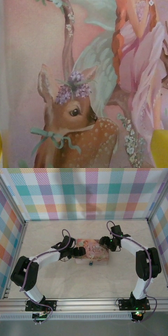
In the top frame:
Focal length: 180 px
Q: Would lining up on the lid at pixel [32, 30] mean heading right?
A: No.
